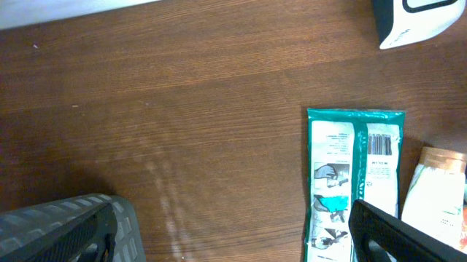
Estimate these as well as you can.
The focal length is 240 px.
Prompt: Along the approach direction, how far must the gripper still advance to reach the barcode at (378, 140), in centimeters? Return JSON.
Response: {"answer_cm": 23.3}

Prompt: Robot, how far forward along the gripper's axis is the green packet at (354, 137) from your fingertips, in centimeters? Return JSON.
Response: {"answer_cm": 23.6}

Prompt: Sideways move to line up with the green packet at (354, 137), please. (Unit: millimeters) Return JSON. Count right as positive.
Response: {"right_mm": 176}

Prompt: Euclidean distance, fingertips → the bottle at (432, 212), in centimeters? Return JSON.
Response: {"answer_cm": 35.9}

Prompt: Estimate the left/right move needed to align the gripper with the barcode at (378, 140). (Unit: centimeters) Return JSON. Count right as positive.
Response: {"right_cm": 21.1}

